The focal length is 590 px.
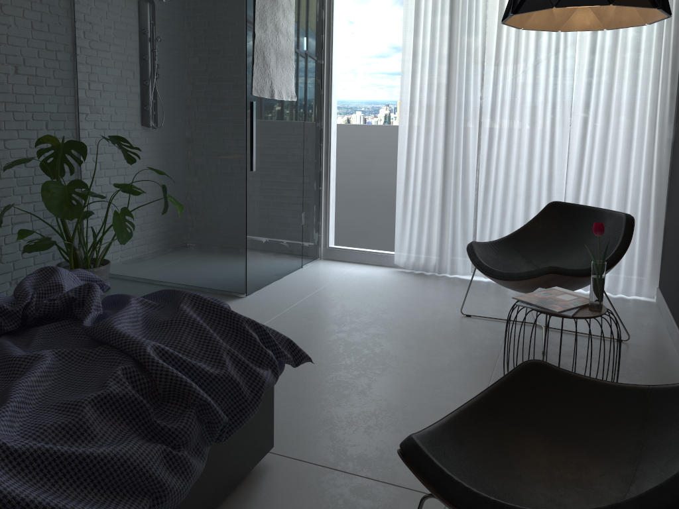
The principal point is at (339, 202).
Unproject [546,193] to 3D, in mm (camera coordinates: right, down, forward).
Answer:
(1463, -64, 4147)

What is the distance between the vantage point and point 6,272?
3765 mm

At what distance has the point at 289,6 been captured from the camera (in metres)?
4.09

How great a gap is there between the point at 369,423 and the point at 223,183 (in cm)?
201

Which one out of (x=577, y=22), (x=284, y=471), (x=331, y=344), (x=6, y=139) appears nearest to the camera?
(x=284, y=471)

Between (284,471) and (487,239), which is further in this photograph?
(487,239)

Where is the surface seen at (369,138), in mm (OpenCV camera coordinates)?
(243, -510, 4708)

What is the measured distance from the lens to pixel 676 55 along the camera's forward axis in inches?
147

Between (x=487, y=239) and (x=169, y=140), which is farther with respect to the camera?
(x=487, y=239)

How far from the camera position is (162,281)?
13.4 feet

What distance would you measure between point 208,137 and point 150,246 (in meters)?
0.91

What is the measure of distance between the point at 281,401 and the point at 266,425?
18.5 inches

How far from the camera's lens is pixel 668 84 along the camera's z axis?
377cm

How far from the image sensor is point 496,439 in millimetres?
1589

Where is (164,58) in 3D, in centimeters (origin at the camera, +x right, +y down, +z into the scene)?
(-115, -95, 386)

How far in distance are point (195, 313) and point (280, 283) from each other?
2.50m

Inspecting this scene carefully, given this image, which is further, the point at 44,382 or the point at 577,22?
the point at 577,22

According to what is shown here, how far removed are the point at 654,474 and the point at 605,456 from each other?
0.13 m

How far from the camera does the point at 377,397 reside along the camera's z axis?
249 centimetres

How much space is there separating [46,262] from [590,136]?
12.6ft

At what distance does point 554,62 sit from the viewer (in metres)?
4.01

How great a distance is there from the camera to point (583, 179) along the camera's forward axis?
4.05 m

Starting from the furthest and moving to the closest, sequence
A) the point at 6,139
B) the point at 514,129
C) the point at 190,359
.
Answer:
1. the point at 514,129
2. the point at 6,139
3. the point at 190,359
